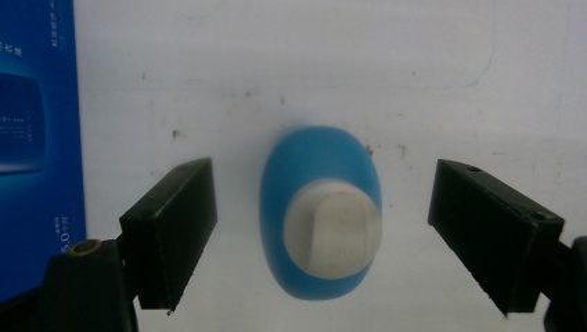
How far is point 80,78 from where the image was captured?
0.265 m

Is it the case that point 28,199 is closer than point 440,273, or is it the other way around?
point 28,199

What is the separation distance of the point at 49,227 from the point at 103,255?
0.751ft

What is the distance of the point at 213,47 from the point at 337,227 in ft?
0.765

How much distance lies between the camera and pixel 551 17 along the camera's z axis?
0.914ft

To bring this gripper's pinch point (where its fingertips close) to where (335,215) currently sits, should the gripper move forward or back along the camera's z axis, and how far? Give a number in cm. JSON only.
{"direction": "back", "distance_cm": 2.5}

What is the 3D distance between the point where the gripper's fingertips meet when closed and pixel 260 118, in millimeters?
175

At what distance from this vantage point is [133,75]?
0.875 feet

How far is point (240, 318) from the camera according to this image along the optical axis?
0.296 m

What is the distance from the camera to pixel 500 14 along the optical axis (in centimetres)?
27.6

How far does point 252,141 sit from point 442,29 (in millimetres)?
203

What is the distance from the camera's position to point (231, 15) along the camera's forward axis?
26.5cm

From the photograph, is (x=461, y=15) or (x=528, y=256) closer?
(x=528, y=256)

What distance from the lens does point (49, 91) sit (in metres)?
0.230

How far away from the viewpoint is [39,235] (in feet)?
0.740

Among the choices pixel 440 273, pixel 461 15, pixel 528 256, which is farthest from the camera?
pixel 440 273

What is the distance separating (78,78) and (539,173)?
443mm

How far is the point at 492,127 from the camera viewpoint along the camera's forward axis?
287 mm

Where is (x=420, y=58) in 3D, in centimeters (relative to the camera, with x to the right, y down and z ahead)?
(11.7, -10.0, 27.7)

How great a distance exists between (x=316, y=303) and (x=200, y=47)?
10.47 inches

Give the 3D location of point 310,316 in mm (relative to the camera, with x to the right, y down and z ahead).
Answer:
(17, 150, 299)

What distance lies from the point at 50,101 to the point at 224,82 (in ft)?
0.444

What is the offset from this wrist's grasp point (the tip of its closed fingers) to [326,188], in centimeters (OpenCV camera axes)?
(0.1, 0.0, -1.9)

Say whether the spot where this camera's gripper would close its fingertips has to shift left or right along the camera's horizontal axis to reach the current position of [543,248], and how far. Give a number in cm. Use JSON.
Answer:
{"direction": "right", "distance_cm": 4.8}

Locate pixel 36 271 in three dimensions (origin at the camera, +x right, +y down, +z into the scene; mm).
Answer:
(-194, 80, 225)

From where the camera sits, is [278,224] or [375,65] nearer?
[278,224]

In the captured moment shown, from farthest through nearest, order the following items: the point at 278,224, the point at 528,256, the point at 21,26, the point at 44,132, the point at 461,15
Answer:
the point at 461,15 > the point at 44,132 > the point at 21,26 > the point at 278,224 > the point at 528,256
